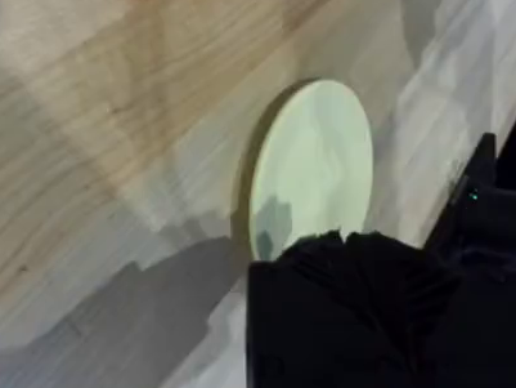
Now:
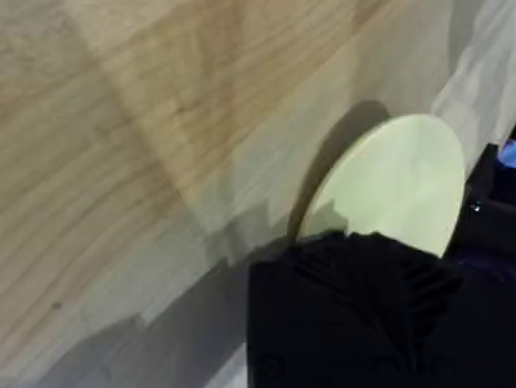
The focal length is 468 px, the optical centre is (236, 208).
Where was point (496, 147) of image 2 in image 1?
[494, 136]
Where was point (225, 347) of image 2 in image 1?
[196, 319]
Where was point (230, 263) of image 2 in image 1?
[189, 242]
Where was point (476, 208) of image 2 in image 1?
[474, 196]
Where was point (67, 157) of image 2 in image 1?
[17, 150]
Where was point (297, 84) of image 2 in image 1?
[232, 85]
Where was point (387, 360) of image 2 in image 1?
on the gripper
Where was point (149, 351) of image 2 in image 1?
[116, 315]
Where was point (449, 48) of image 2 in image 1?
[408, 43]
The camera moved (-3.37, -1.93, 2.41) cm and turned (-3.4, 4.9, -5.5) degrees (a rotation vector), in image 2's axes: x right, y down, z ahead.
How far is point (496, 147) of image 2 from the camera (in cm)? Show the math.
Same point in image 1: (494, 136)
Lens distortion: small
Without the rotation = (494, 136) rotated by (3.4, -4.9, 5.5) degrees = (453, 133)
Disparity in x = 453 − 496 = -43 px
Pixels from centre = 453 − 236 = 217 px
Depth = (focal length × move right − pixels from centre × move ahead) ÷ disparity = (468 × (-3.37) − 217 × 2.41) ÷ (-43) = (-1577.16 − 522.97) ÷ (-43) = -2100.13 ÷ (-43) = 48.8 cm
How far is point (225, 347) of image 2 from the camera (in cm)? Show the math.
Same point in image 1: (196, 319)
Lens distortion: small
Without the rotation = (196, 319) rotated by (3.4, -4.9, 5.5) degrees = (147, 285)
Disparity in x = 147 − 225 = -78 px
Pixels from centre = 147 − 236 = -89 px
Depth = (focal length × move right − pixels from centre × move ahead) ÷ disparity = (468 × (-3.37) − (-89) × 2.41) ÷ (-78) = (-1577.16 − (-214.49)) ÷ (-78) = -1362.67 ÷ (-78) = 17.5 cm
